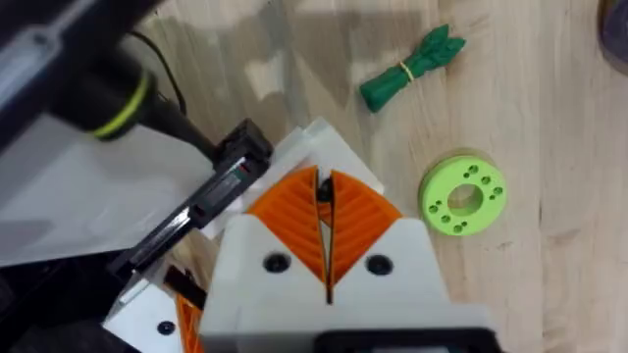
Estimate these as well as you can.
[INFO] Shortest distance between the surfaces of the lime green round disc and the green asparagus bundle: 8.7 centimetres
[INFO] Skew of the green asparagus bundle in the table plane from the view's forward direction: 55 degrees
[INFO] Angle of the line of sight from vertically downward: 22 degrees
